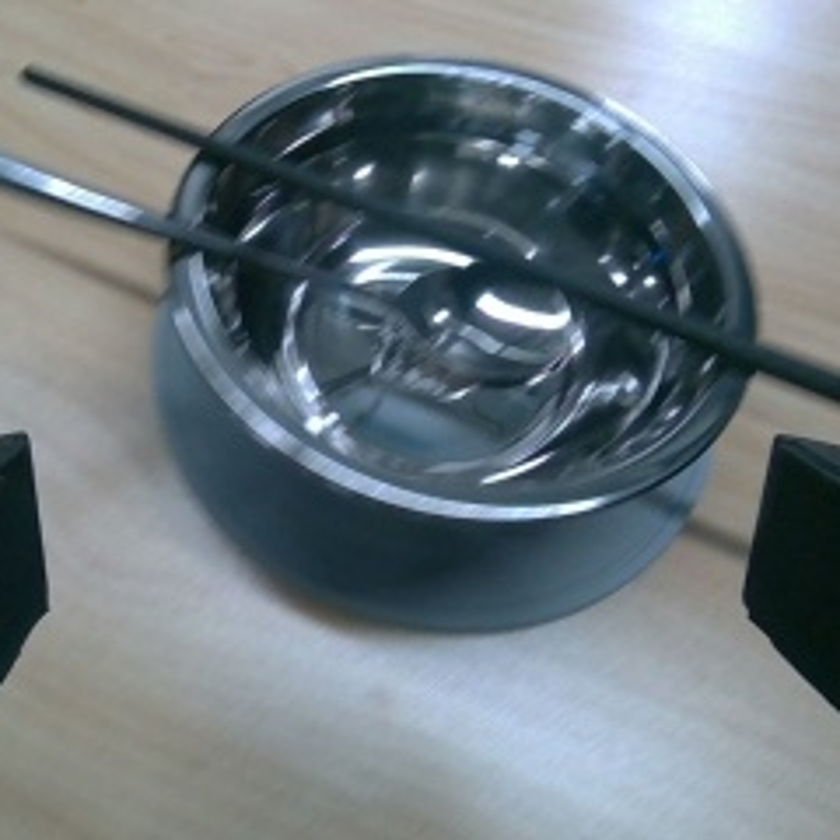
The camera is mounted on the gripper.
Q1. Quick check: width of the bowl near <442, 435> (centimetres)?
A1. It measures about 12.5 centimetres.

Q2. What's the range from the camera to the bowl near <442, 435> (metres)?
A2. I'd say 0.203 metres.

